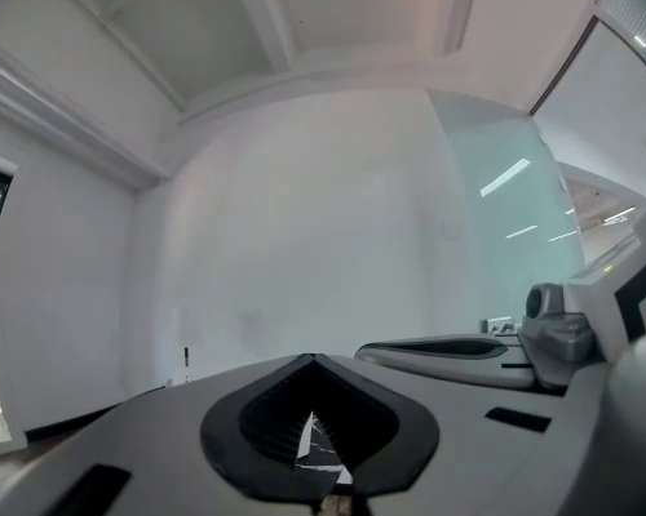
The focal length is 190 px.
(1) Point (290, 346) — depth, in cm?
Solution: Around 89.0 cm.
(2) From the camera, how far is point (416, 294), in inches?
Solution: Around 33.5 in.
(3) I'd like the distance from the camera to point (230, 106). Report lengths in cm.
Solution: Around 144.1 cm.
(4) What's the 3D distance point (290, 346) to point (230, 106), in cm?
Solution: Around 206.7 cm.
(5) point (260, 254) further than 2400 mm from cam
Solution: No.
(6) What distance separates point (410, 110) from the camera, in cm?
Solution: Around 101.2 cm.
